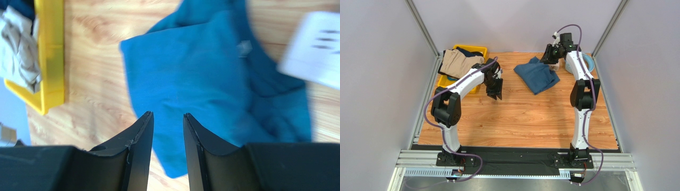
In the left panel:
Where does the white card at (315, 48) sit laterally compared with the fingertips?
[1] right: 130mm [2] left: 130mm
1
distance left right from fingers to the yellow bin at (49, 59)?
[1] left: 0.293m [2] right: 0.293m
1
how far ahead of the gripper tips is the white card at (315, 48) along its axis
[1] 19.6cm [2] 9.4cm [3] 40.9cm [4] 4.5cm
4
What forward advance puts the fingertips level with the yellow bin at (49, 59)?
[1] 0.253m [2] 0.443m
1
